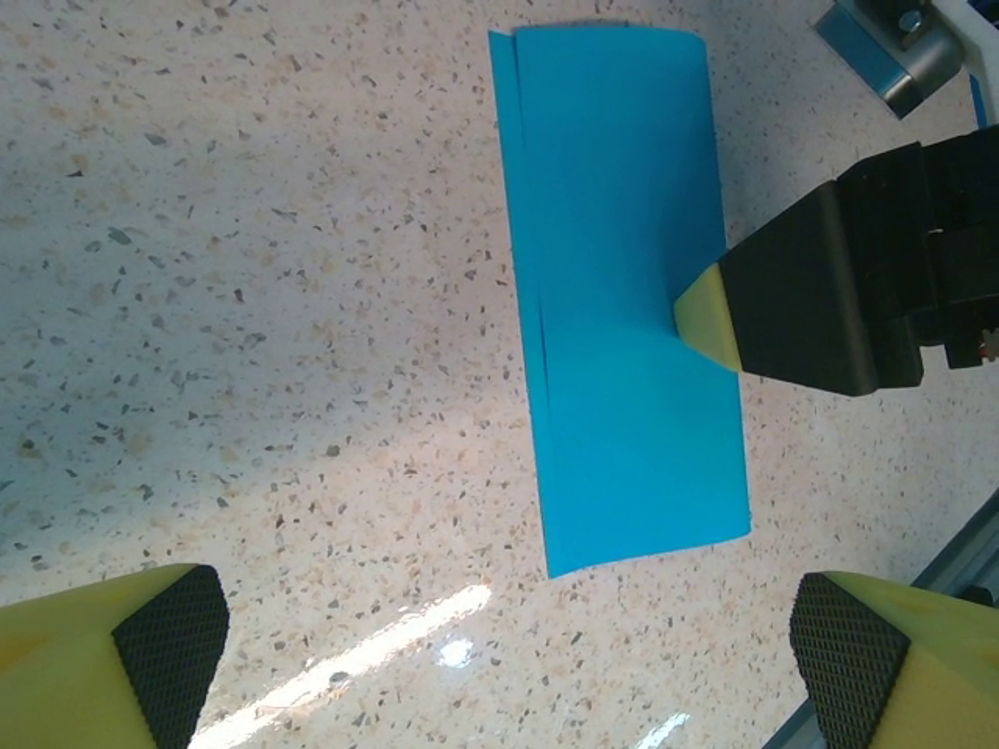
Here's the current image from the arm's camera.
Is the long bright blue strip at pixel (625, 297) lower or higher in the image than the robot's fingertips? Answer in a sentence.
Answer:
In the image, the long bright blue strip at pixel (625, 297) appears higher than the robot's fingertips.
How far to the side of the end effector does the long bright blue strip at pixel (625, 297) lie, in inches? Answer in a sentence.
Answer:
The side-to-side move that centers the gripper on the long bright blue strip at pixel (625, 297) is 1.7 inches to the right.
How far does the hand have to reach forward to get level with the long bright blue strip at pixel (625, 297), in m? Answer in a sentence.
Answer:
The fingertips would come level with the long bright blue strip at pixel (625, 297) after a forward move of 0.156 meters.
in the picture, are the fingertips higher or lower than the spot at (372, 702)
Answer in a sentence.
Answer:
The fingertips are higher in the picture.
